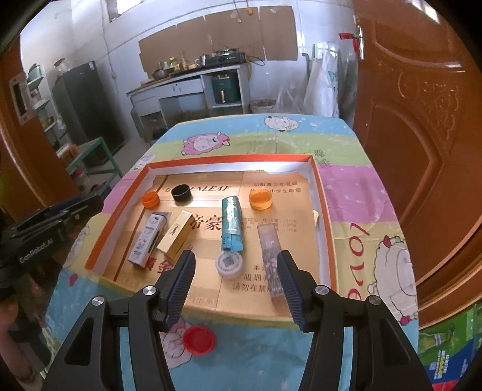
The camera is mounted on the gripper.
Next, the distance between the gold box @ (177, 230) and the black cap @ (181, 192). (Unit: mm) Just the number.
82

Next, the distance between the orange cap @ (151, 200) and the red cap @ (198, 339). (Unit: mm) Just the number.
211

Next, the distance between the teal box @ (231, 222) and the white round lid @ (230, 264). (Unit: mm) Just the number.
48

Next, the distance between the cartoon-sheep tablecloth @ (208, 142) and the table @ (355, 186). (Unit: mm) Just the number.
324

